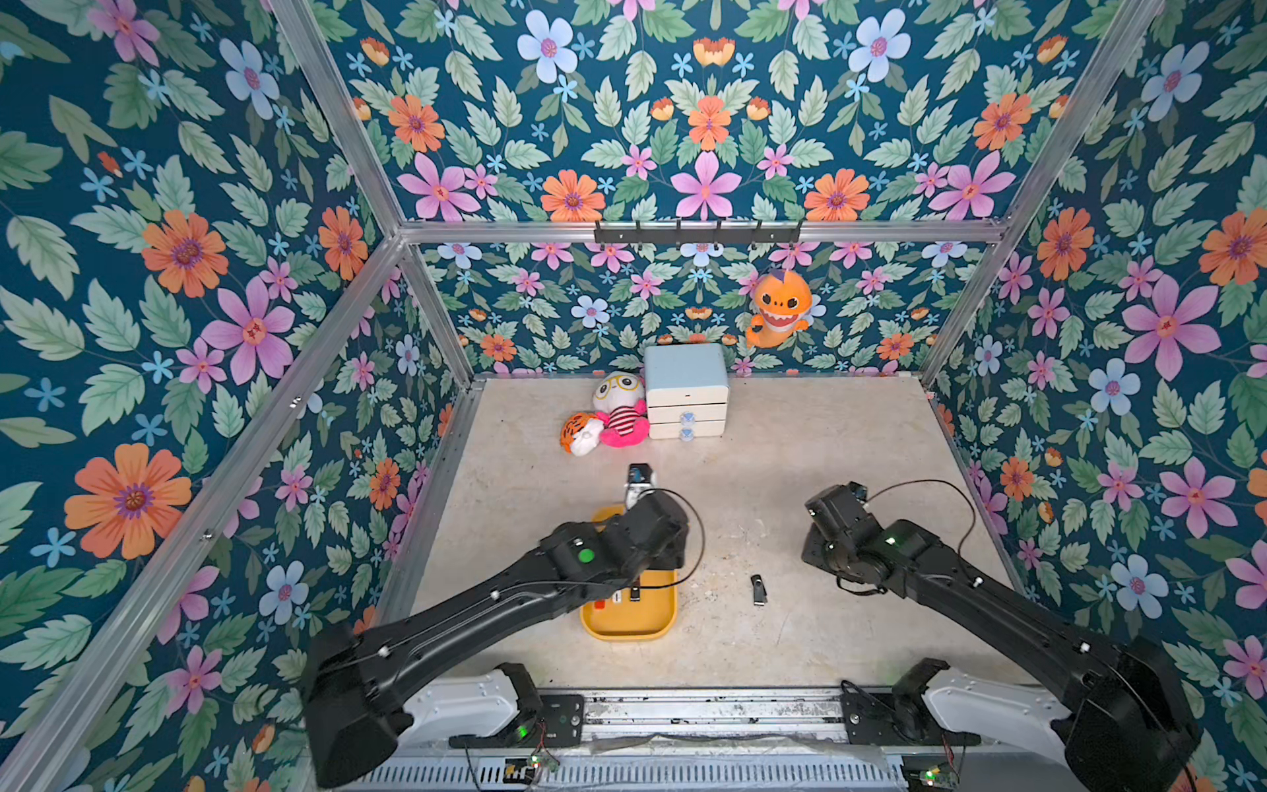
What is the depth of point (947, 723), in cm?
61.9
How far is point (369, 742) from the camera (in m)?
0.407
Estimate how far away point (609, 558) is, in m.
0.558
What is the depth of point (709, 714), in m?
0.763
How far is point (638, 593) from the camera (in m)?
0.879
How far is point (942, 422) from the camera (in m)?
1.193
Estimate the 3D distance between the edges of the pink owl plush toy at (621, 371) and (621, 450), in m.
0.185
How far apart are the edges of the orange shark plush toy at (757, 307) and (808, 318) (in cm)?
10.9
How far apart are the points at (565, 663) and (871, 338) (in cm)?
97.6
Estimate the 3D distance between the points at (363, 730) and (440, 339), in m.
0.931
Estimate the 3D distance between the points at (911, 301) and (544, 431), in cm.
89.8
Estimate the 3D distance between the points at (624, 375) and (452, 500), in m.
0.455
